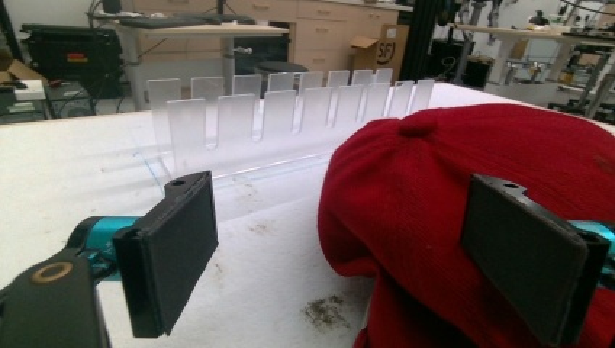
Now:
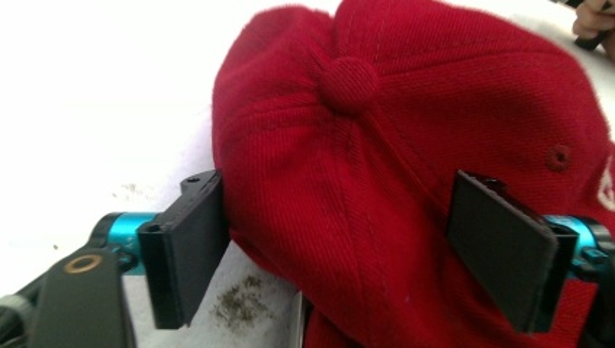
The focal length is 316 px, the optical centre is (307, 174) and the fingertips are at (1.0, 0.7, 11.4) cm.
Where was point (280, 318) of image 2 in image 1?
[354, 329]
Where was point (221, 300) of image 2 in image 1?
[310, 305]
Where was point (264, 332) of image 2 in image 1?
[340, 335]
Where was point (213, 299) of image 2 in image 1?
[305, 303]
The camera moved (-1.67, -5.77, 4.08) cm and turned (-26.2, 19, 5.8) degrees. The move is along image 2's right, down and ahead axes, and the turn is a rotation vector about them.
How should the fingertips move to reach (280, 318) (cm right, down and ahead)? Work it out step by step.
Same point in image 1: (354, 329)
Lens distortion: small
Without the rotation = (354, 329) rotated by (26.2, -19, -5.8) degrees = (254, 173)
Parallax in y = 173 - 318 = -145 px
Pixels from centre = 173 - 174 = -1 px
Depth = (focal length × move down - pixels from centre × move ahead) / parallax = (316 × (-5.77) - (-1) × 4.08) / (-145) = (-1823.32 - (-4.08)) / (-145) = -1819.24 / (-145) = 12.5 cm
Right of the camera = (x - centre x) × depth / focal length = (280 - 307) × 12.5 / 316 = -1.1 cm
Down from the camera = (y - centre y) × depth / focal length = (318 - 174) × 12.5 / 316 = 5.7 cm
From the fingertips = (right, down, depth) - fingertips = (-1.1, 5.7, 12.5) - (1.0, 0.7, 11.4) = (-2.1, 5.0, 1.1) cm
Is that point where the fingertips would close? no
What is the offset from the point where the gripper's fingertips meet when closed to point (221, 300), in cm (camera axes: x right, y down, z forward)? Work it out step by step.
Same point in image 1: (310, 305)
Lens distortion: small
Without the rotation = (310, 305) rotated by (26.2, -19, -5.8) degrees = (210, 159)
Parallax in y = 159 - 300 = -141 px
Pixels from centre = 159 - 174 = -15 px
Depth = (focal length × move down - pixels from centre × move ahead) / parallax = (316 × (-5.77) - (-15) × 4.08) / (-141) = (-1823.32 - (-61.2)) / (-141) = -1762.12 / (-141) = 12.5 cm
Right of the camera = (x - centre x) × depth / focal length = (221 - 307) × 12.5 / 316 = -3.4 cm
Down from the camera = (y - centre y) × depth / focal length = (300 - 174) × 12.5 / 316 = 5.0 cm
From the fingertips = (right, down, depth) - fingertips = (-3.4, 5.0, 12.5) - (1.0, 0.7, 11.4) = (-4.4, 4.3, 1.1) cm
Is that point where the fingertips would close? no
